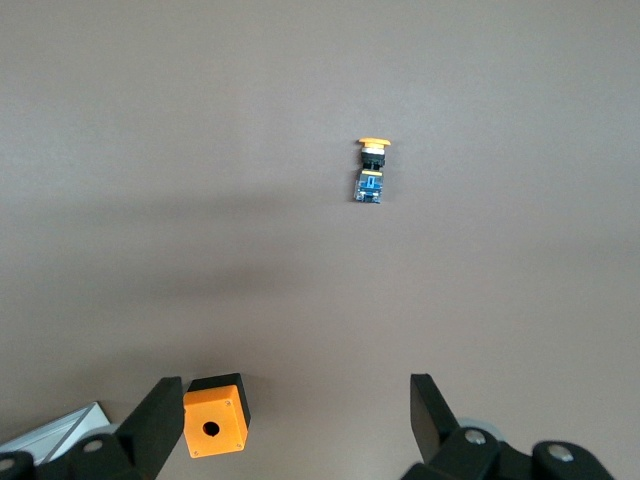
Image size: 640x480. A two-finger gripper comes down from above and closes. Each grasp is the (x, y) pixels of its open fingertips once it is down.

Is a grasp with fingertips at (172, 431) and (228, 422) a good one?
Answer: No

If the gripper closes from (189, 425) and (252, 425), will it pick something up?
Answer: Yes

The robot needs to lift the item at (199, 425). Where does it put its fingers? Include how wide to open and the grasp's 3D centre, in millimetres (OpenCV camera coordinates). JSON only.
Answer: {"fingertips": [[188, 418], [251, 408]], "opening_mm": 88, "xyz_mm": [-141, 236, 527]}

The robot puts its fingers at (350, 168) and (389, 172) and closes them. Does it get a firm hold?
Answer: Yes

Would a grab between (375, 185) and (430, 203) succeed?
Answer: No

